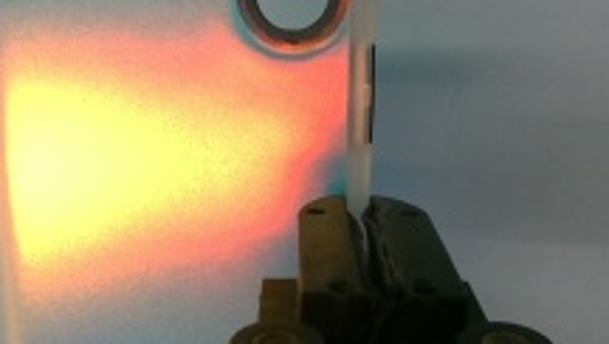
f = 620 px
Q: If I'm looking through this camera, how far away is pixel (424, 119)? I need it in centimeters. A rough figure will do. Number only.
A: 14
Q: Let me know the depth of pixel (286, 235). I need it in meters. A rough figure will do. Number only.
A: 0.15
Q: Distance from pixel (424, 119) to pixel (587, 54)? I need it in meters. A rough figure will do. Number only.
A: 0.04
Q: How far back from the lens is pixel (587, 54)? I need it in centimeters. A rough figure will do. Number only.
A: 13
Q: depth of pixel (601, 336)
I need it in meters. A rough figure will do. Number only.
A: 0.13
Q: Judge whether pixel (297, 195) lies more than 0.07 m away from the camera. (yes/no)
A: Yes
